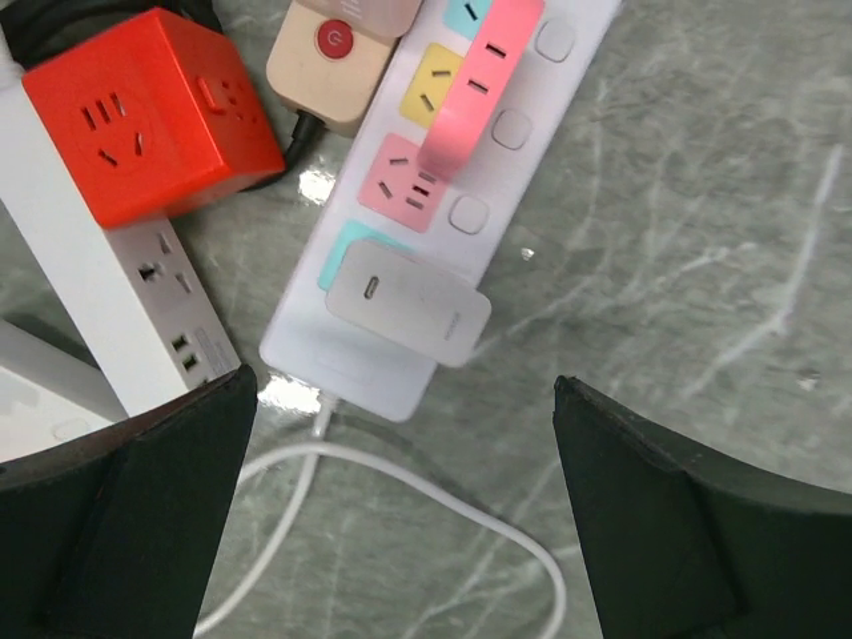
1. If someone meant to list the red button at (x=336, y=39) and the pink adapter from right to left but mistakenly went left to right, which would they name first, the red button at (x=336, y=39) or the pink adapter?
the red button
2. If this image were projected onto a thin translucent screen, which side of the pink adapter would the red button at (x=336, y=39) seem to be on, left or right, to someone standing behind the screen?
right
